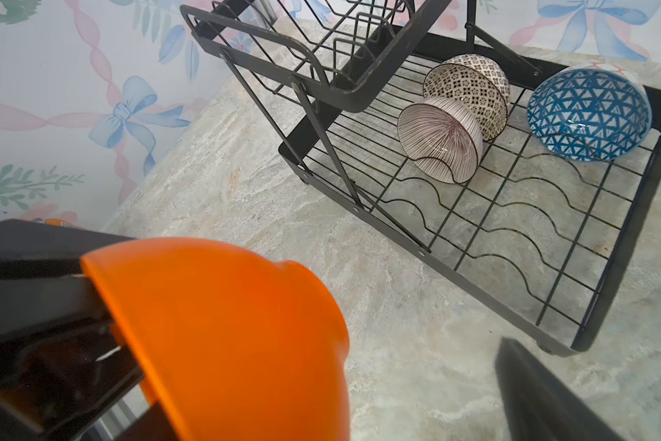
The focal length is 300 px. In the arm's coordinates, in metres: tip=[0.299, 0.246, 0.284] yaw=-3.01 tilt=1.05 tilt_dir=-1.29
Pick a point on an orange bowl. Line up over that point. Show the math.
Orange bowl: pixel (241, 334)
Spot straight below the gripper: (427, 376)
Offset right in the picture ~ -0.022 m
Offset up in the picture ~ 0.002 m
Picture right, in the arm's axes = (cos(yaw), sin(yaw)) = (cos(-3.01), sin(-3.01)) = (-0.991, -0.131)
Picture up, in the arm's axes = (-sin(yaw), cos(yaw)) = (0.131, -0.991)
Move = offset right * picture right + offset up * picture up = -0.022 * (-0.991, -0.131) + 0.002 * (0.131, -0.991) = (0.022, 0.001) m
Goal = tip + move = (0.299, 0.246) + (0.022, 0.001) = (0.321, 0.247) m
Distance to move = sqrt(0.022**2 + 0.001**2) = 0.022 m
Lined up already (within 0.02 m)? 0.022 >= 0.02, so no
